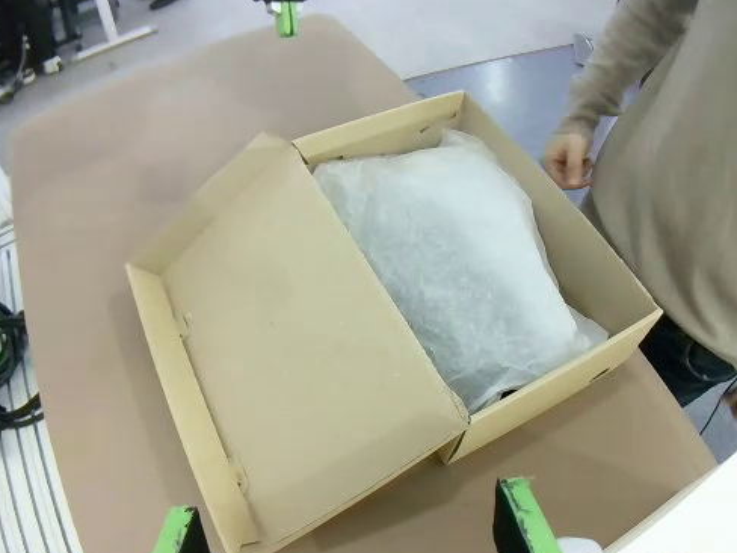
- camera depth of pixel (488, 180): 55.8 cm
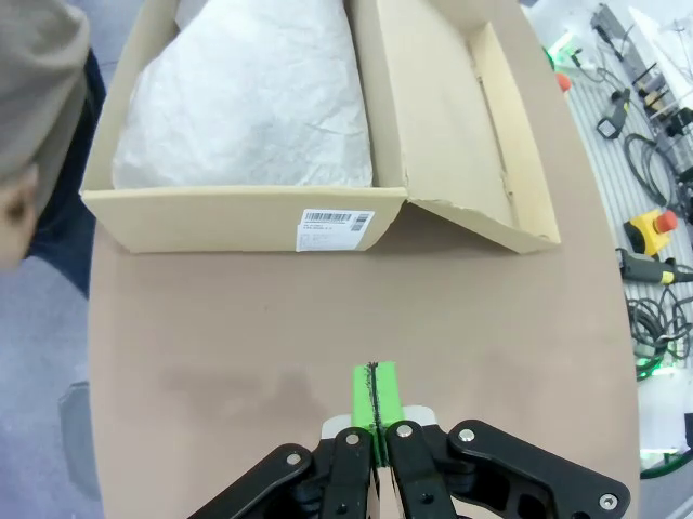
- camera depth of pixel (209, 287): 32.5 cm
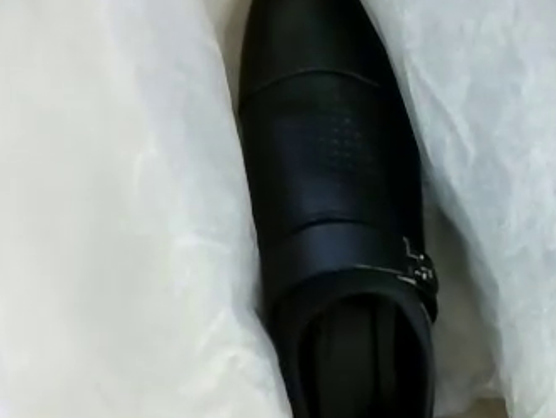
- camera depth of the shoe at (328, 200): 24.8 cm
